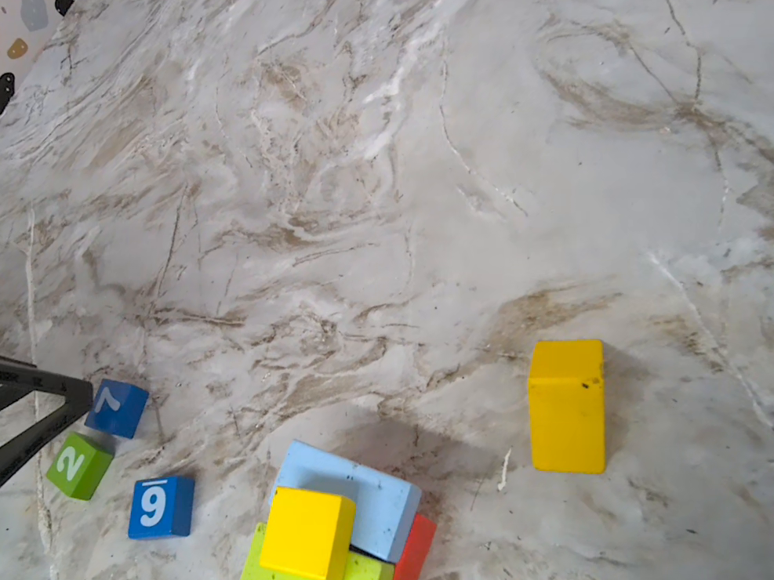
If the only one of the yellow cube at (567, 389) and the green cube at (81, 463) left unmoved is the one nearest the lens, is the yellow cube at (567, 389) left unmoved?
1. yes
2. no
1.

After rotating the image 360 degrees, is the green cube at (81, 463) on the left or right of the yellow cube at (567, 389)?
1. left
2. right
1.

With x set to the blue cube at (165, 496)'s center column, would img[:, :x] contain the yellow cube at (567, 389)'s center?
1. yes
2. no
2.

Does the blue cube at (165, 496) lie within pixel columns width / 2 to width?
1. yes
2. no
2.

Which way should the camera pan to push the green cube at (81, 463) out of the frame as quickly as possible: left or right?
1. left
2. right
2.

